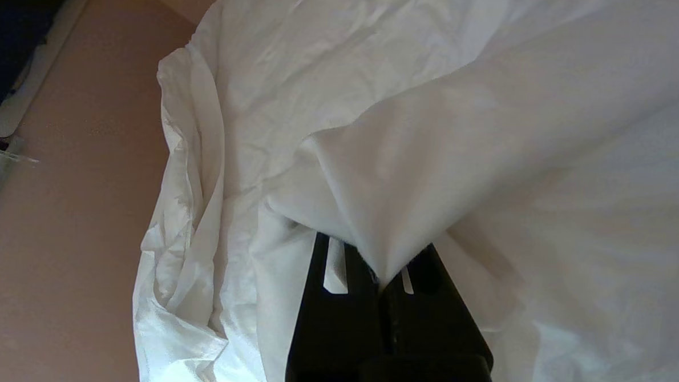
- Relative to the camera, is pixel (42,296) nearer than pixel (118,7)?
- yes
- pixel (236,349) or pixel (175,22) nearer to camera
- pixel (236,349)
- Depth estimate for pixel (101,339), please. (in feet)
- 5.3 ft
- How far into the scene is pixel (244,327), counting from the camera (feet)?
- 2.2 ft
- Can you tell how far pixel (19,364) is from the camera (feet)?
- 4.7 ft
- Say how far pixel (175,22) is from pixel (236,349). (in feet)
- 6.9 ft
